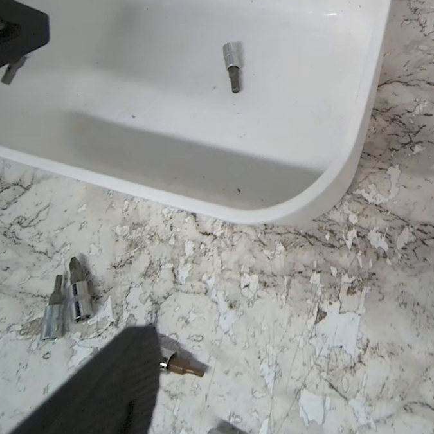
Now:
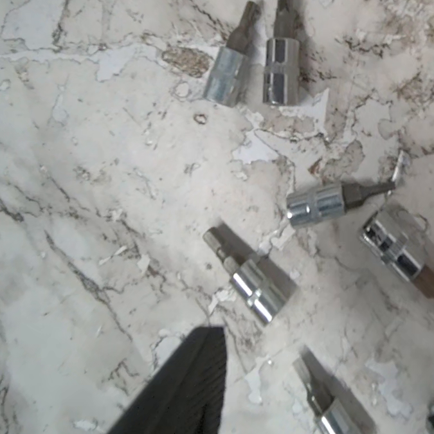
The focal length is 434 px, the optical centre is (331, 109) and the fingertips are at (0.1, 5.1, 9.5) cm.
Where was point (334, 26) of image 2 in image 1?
[105, 262]
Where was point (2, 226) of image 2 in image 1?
out of view
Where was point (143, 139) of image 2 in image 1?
[16, 389]
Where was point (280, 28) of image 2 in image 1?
[73, 279]
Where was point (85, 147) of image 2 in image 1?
out of view
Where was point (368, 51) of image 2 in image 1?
[124, 264]
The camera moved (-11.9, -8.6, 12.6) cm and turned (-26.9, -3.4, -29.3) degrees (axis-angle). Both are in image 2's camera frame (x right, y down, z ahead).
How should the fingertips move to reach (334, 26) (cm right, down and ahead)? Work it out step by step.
Same point in image 1: (105, 262)
Lens distortion: small
With the camera's turn undone = (105, 262) rotated by (26.9, 3.4, 29.3) degrees = (141, -61)
Parallax in x = 141 − 334 = -193 px
Pixels from centre = 141 − 331 = -190 px
Depth = (focal length × move right − pixels from centre × move ahead) ÷ parallax = (434 × (-11.9) − (-190) × 12.6) ÷ (-193) = (-5164.6 − (-2394)) ÷ (-193) = -2770.6 ÷ (-193) = 14.4 cm
Right of the camera ≈ 0.1 cm
Down from the camera ≈ -2.6 cm
From the fingertips = (right, down, depth) − fingertips = (0.1, -2.6, 14.4) − (0.1, 5.1, 9.5) = (0.0, -7.7, 4.9) cm
Between the fingers? no
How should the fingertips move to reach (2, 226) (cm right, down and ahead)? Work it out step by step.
Same point in image 1: out of view, so can't triangulate
Depth by eye ≈ 15.9 cm
Right of the camera ≈ -12.1 cm
Down from the camera ≈ 4.0 cm
From the fingertips = (right, down, depth) − fingertips = (-12.1, 4.0, 15.9) − (0.1, 5.1, 9.5) = (-12.2, -1.1, 6.4) cm
Between the fingers? no
